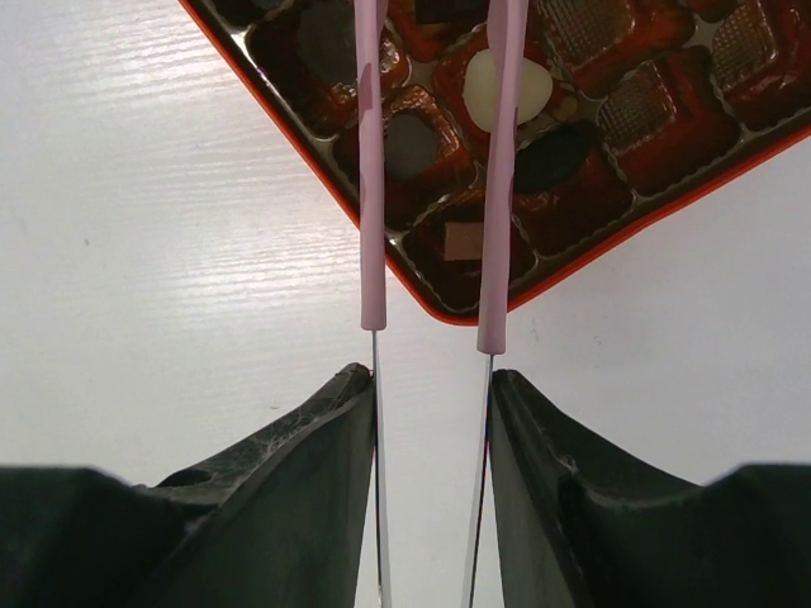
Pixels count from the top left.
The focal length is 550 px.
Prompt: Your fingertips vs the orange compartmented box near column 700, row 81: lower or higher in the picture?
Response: lower

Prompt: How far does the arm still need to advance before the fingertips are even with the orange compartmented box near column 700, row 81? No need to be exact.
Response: 12 centimeters

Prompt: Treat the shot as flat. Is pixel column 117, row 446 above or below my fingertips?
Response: below

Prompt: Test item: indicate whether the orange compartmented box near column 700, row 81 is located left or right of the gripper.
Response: right

